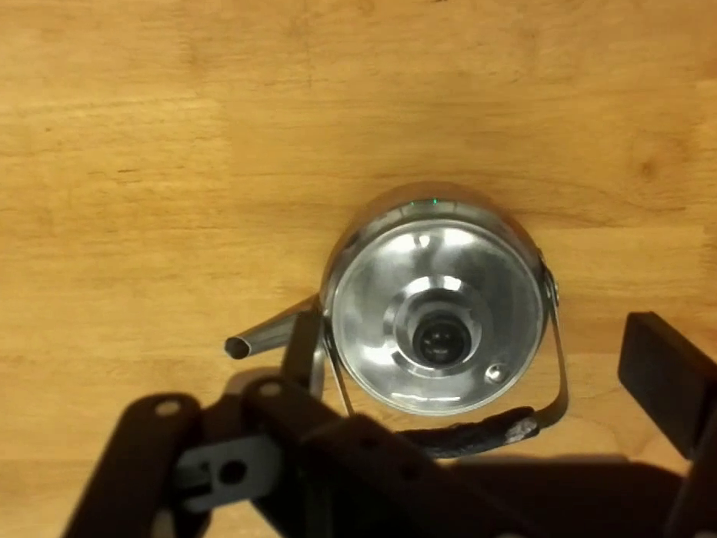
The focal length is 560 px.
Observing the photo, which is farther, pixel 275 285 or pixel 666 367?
pixel 275 285

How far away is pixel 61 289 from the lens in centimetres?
35.2

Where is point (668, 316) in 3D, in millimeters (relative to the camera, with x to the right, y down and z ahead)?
(182, 28, 326)

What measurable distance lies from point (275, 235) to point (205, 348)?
0.09 m

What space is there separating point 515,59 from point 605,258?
122mm

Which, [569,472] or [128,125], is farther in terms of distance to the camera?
[128,125]

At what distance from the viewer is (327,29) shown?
11.64 inches

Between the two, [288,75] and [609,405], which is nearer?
[288,75]

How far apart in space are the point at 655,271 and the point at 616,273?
0.02m

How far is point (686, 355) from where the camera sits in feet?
0.43

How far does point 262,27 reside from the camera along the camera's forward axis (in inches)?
11.73

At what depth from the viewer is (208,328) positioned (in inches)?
13.87

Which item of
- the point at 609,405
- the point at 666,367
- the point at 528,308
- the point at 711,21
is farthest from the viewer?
the point at 609,405

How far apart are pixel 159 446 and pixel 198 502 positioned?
0.02 metres

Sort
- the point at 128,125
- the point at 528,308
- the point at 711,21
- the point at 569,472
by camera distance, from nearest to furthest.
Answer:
the point at 569,472 < the point at 528,308 < the point at 711,21 < the point at 128,125

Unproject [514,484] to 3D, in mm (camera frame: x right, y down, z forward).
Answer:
(25, 35, 90)

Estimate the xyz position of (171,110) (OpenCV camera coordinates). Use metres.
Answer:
(-0.103, -0.087, 0.315)

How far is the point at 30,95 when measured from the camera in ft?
1.05

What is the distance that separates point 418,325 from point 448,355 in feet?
0.05

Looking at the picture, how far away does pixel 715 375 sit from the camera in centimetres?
12.4

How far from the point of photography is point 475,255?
0.19 m

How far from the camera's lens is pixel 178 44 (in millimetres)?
304

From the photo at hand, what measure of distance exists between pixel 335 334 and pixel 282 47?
0.17 meters
